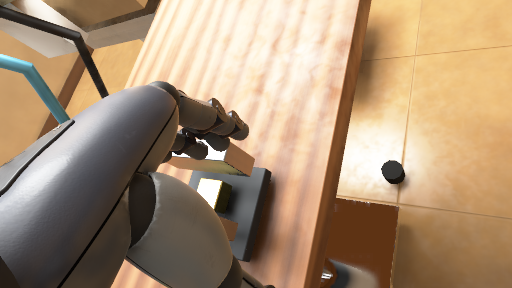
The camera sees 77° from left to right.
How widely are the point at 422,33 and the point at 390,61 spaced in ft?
0.528

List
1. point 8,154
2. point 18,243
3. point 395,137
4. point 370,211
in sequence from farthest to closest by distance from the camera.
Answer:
point 8,154 > point 395,137 > point 370,211 > point 18,243

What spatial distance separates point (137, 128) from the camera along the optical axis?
0.105m

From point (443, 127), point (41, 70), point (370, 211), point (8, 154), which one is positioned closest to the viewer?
point (370, 211)

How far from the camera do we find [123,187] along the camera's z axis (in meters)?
0.089

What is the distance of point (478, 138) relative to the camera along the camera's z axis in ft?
3.451

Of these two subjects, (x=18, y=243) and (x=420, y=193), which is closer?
(x=18, y=243)

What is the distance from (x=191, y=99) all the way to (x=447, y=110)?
47.68 inches

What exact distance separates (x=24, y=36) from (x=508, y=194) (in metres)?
1.547

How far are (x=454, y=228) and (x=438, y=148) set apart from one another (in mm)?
268

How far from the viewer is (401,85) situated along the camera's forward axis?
4.133 ft

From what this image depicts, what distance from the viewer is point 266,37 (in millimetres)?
560

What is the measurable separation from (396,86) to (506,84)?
34.3 centimetres

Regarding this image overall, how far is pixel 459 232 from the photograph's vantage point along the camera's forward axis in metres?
0.979

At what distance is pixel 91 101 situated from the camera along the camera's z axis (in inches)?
99.44

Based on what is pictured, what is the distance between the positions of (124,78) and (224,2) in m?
1.966

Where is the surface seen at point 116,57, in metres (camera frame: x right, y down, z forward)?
(-1.121, -0.695, 2.602)

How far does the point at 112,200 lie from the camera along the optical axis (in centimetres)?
8.3

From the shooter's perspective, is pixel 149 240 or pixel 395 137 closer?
pixel 149 240

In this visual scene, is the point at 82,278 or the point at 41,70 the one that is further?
the point at 41,70

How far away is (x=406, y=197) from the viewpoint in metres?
1.093

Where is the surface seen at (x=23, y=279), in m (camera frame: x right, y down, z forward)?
(-0.045, 0.026, 0.063)

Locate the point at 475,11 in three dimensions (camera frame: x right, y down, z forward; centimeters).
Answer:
(83.0, -50.1, 122.4)
